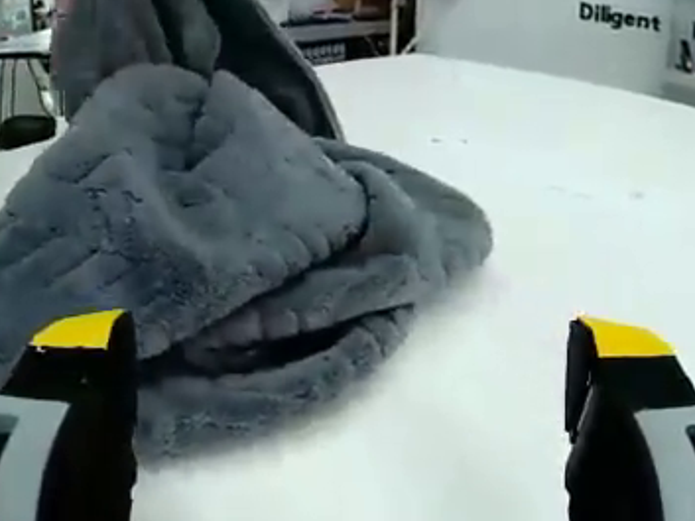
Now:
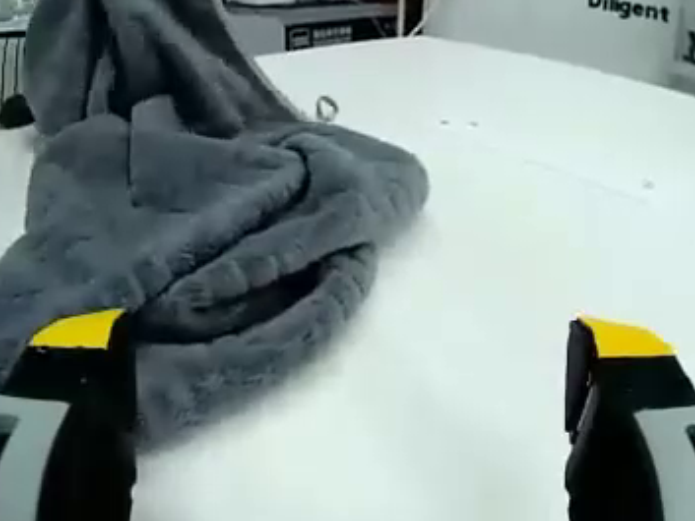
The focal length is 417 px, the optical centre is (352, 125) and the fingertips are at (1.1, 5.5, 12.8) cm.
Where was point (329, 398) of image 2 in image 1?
[357, 432]
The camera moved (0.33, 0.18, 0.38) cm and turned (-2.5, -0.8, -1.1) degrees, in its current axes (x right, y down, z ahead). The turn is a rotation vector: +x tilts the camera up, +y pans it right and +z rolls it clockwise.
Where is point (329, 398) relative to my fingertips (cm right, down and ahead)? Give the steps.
Match in image 1: (357, 432)
Lens distortion: too large to triangulate
Depth by eye ≈ 15.4 cm
Right of the camera ≈ -1.0 cm
Down from the camera ≈ 12.0 cm
From the fingertips = (right, down, depth) - fingertips = (-1.0, 12.0, 15.4) - (1.1, 5.5, 12.8) = (-2.1, 6.5, 2.6) cm
Between the fingers? no
